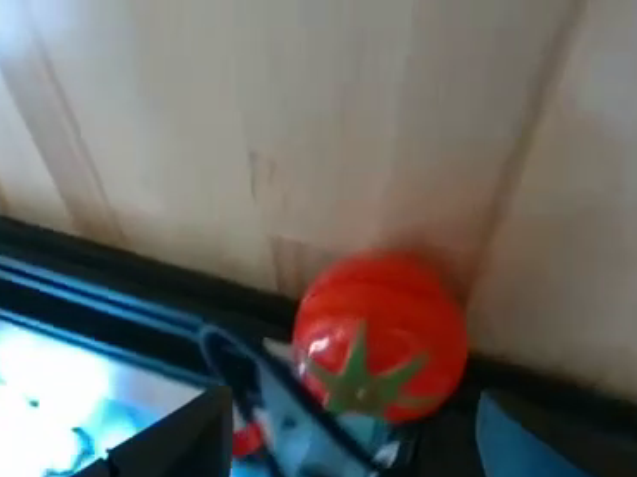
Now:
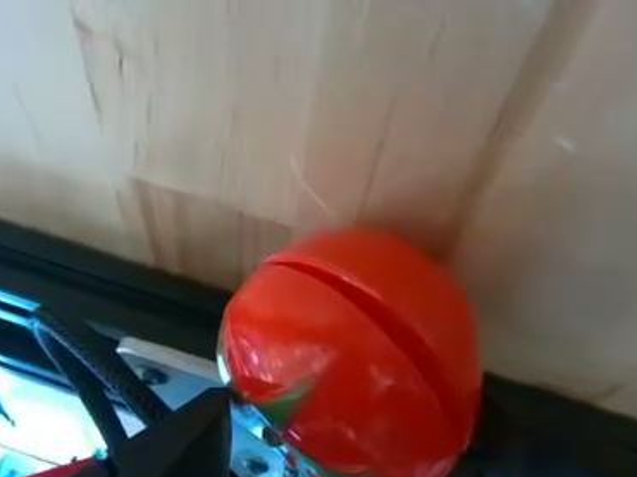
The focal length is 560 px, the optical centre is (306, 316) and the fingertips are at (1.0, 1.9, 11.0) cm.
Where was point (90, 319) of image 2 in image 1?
[236, 328]
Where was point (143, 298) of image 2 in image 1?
[269, 313]
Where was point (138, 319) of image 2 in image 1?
[265, 327]
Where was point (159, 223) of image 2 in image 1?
[284, 263]
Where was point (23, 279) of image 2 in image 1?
[191, 304]
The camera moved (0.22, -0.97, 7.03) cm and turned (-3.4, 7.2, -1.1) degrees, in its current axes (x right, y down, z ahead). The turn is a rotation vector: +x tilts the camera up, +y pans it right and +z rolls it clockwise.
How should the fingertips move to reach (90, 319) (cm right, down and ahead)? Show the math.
Same point in image 1: (236, 328)
Lens distortion: small
With the camera's turn undone = (236, 328) rotated by (3.4, -7.2, 1.1) degrees = (163, 293)
Parallax in x = 163 − 90 = 73 px
Pixels from centre = 163 − 306 = -143 px
Depth = (focal length × move right − pixels from centre × move ahead) / parallax = (560 × 0.22 − (-143) × 7.03) / 73 = (123.2 − (-1005.29)) / 73 = 1128.49 / 73 = 15.5 cm
Right of the camera = (x − centre x) × depth / focal length = (90 − 306) × 15.5 / 560 = -6.0 cm
Down from the camera = (y − centre y) × depth / focal length = (319 − 316) × 15.5 / 560 = 0.1 cm
Offset = (right, down, depth) − fingertips = (-6.0, 0.1, 15.5) − (1.0, 1.9, 11.0) = (-7.0, -1.8, 4.5) cm
Would the fingertips close on that exact spot? no
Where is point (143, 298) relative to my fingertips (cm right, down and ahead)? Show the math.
Same point in image 1: (269, 313)
Lens distortion: small
With the camera's turn undone = (269, 313) rotated by (3.4, -7.2, 1.1) degrees = (198, 278)
Parallax in x = 198 − 143 = 55 px
Pixels from centre = 198 − 306 = -108 px
Depth = (focal length × move right − pixels from centre × move ahead) / parallax = (560 × 0.22 − (-108) × 7.03) / 55 = (123.2 − (-759.24)) / 55 = 882.44 / 55 = 16.0 cm
Right of the camera = (x − centre x) × depth / focal length = (143 − 306) × 16.0 / 560 = -4.7 cm
Down from the camera = (y − centre y) × depth / focal length = (298 − 316) × 16.0 / 560 = -0.5 cm
Offset = (right, down, depth) − fingertips = (-4.7, -0.5, 16.0) − (1.0, 1.9, 11.0) = (-5.7, -2.4, 5.0) cm
Would the fingertips close on that exact spot? no
